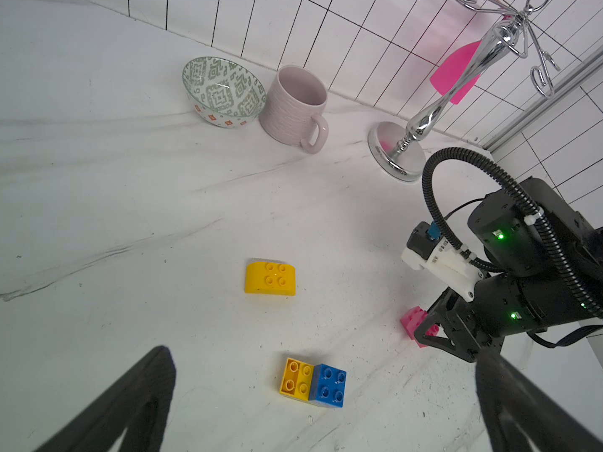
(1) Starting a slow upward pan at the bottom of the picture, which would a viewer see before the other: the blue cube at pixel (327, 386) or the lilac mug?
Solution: The blue cube
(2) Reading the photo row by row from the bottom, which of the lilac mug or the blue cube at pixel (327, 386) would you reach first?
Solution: The blue cube
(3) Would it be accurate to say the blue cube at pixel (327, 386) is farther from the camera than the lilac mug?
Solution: No
